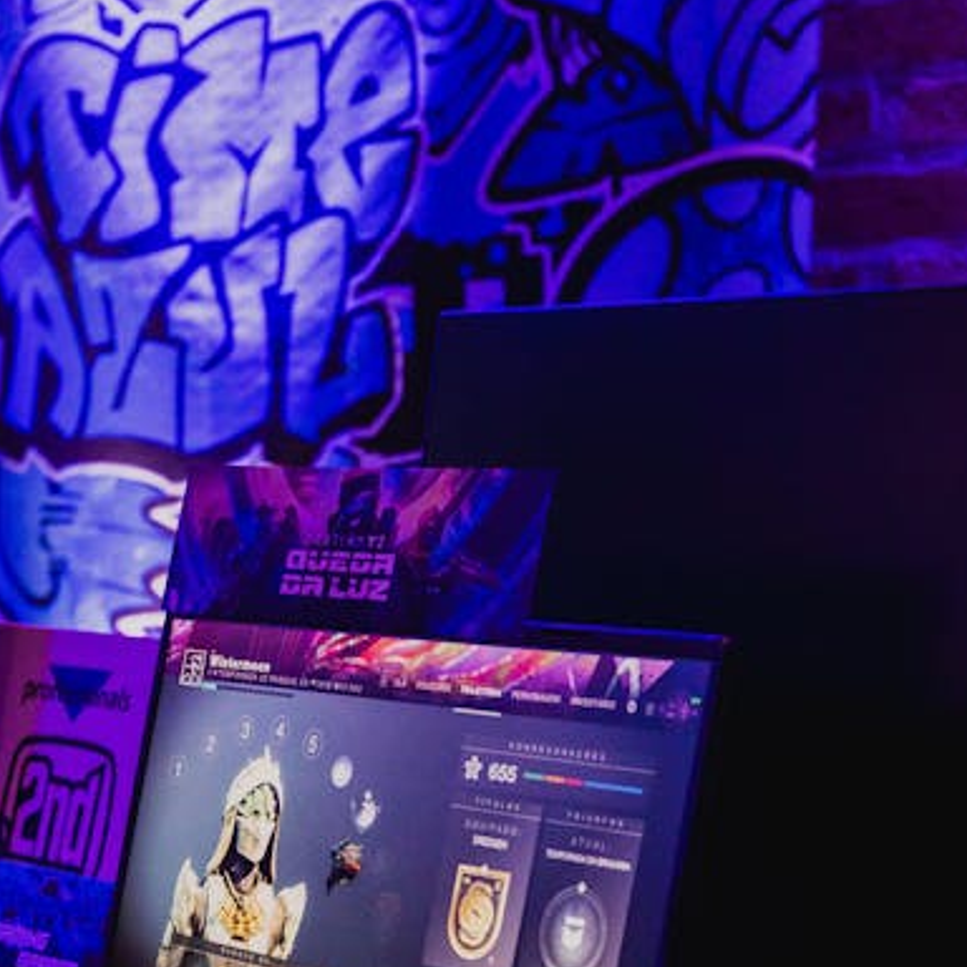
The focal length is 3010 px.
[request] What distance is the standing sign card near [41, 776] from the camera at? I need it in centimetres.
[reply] 138.7 centimetres.
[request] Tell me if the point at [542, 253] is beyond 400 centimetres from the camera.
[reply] no
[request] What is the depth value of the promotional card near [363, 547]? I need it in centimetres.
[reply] Depth: 120.6 centimetres.
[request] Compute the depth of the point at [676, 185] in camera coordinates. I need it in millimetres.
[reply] Depth: 1819 millimetres.
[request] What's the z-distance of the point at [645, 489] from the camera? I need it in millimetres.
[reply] Estimated at 1234 millimetres.
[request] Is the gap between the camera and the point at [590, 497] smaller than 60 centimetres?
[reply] no
